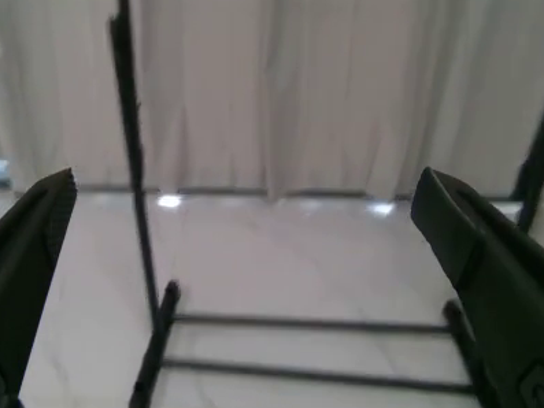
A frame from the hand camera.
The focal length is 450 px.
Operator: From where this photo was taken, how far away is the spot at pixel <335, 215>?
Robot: approximately 1623mm
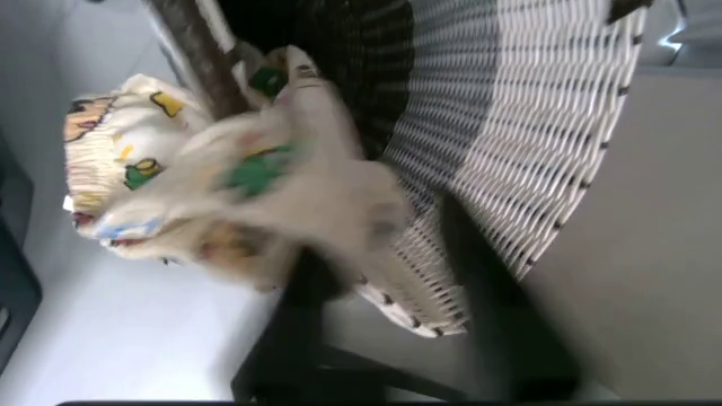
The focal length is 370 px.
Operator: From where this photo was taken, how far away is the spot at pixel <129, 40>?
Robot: approximately 505mm
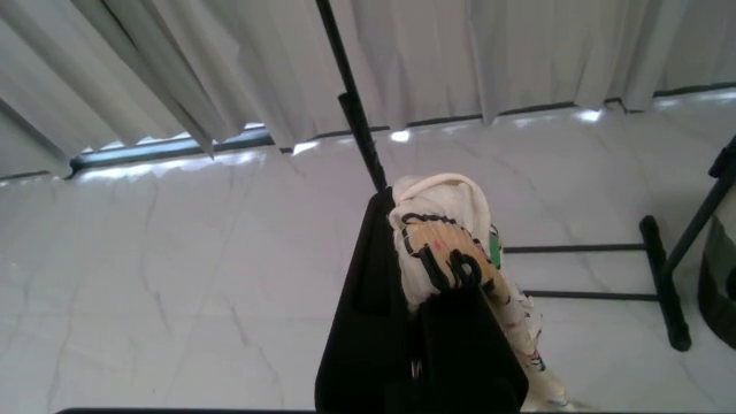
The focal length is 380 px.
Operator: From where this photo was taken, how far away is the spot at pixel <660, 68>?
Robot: approximately 1274mm
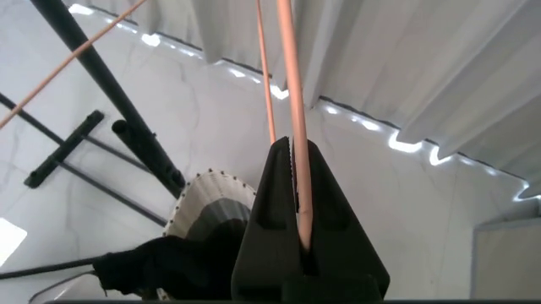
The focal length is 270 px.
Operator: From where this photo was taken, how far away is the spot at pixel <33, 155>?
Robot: approximately 1168mm
